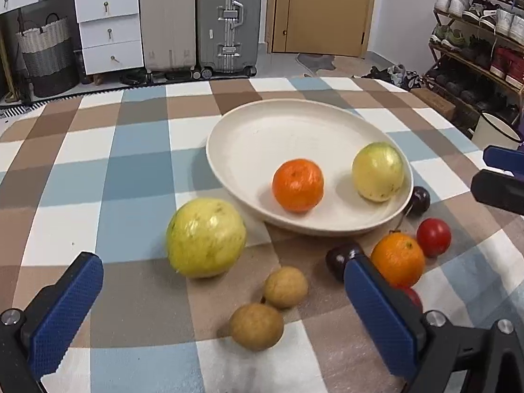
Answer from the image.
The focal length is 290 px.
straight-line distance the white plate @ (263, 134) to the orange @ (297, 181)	116 millimetres
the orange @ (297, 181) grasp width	39 millimetres
